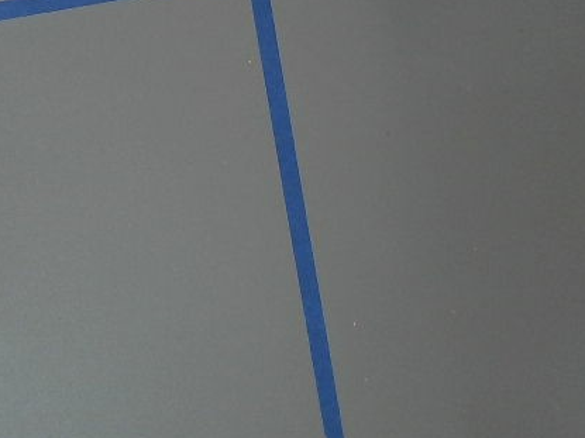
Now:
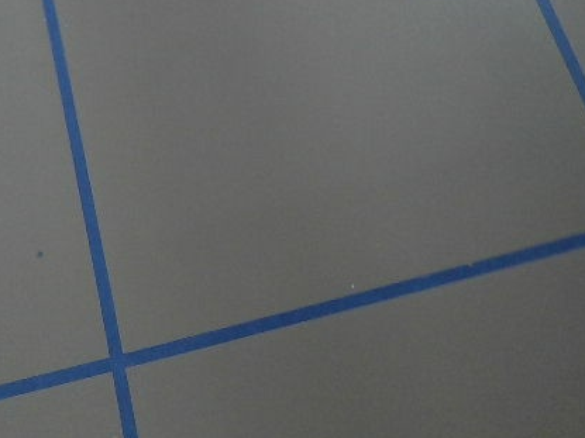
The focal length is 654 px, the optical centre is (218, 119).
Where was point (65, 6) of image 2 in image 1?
out of view
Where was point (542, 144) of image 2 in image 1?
out of view
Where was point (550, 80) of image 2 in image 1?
out of view
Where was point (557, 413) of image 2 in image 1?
out of view
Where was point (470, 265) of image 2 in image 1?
out of view
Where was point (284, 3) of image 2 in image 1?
out of view
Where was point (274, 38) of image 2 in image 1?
out of view
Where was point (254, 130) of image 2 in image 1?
out of view
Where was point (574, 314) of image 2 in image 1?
out of view
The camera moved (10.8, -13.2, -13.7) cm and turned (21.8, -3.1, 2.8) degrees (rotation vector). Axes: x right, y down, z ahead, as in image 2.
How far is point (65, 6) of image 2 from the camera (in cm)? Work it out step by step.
In image 1: out of view, so can't triangulate
Depth by eye ≈ 58.6 cm
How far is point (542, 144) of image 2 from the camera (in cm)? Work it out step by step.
In image 1: out of view, so can't triangulate
Depth by eye ≈ 51.6 cm
